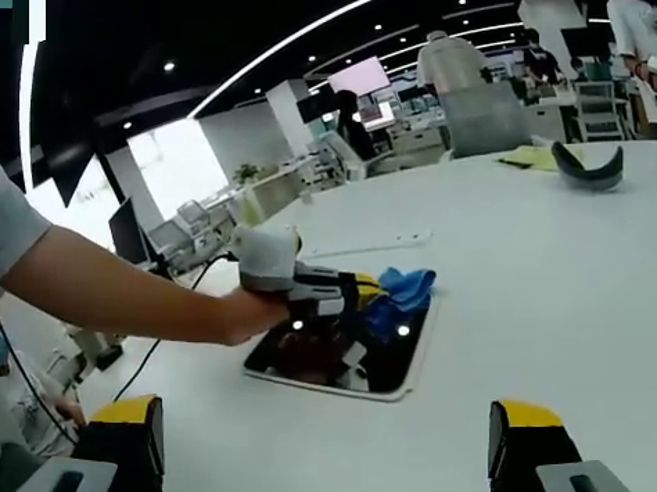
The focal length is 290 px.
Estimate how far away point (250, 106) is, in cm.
540.8
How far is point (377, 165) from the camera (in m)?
2.117
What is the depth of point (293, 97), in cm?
498.1
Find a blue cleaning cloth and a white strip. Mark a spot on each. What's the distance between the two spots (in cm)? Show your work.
Blue cleaning cloth: pixel (408, 297), depth ≈ 33.8 cm
White strip: pixel (284, 43), depth ≈ 315.8 cm
Gap in the image plane ≈ 328.3 cm
Depth gap = 315.8 − 33.8 = 282.0 cm
Straight-line distance = √(gap in the image plane² + depth gap²) = √(328.3² + 282.0²) = 432.8 cm
